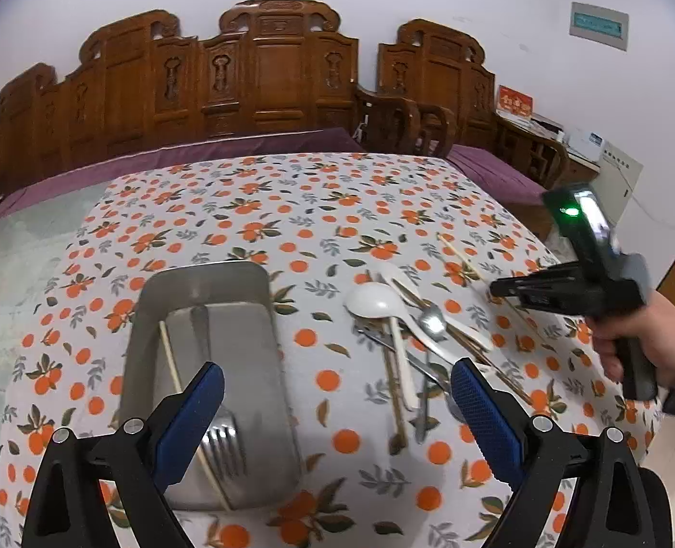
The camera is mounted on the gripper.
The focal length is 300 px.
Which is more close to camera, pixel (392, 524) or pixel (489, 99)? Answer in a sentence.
Pixel (392, 524) sits closer.
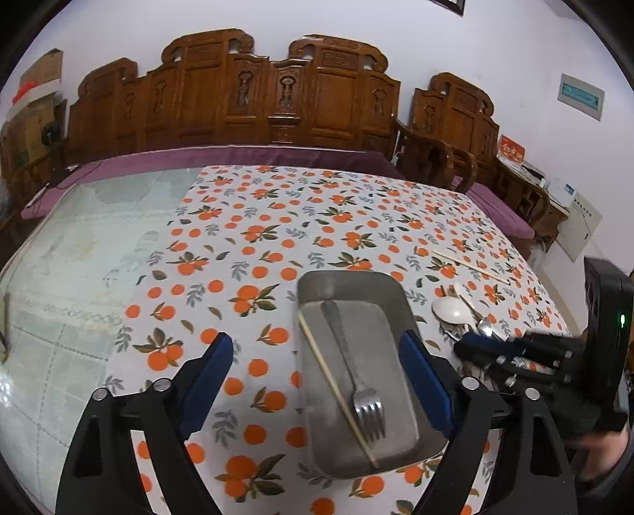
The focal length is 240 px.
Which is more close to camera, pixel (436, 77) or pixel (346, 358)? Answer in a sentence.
Pixel (346, 358) sits closer.
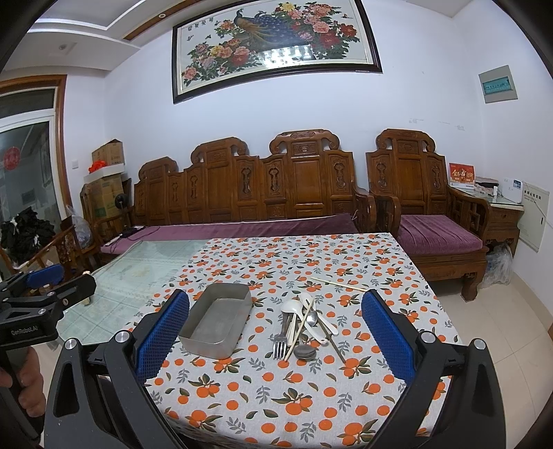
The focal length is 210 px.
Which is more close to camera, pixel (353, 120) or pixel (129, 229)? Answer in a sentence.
Pixel (353, 120) sits closer.
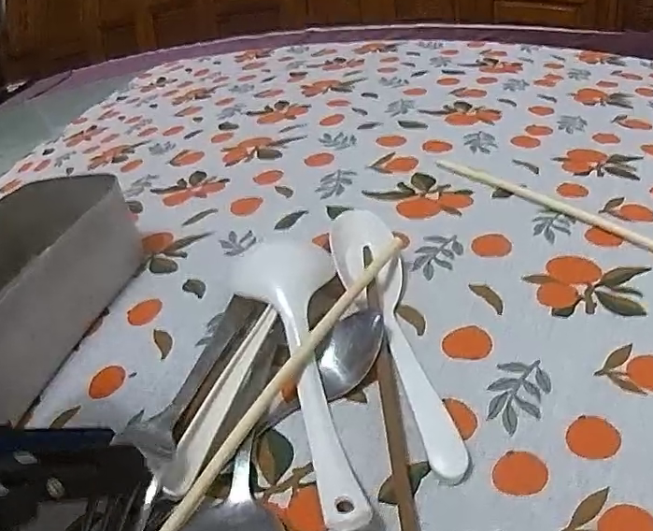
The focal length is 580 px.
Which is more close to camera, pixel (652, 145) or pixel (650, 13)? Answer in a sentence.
Pixel (652, 145) sits closer.
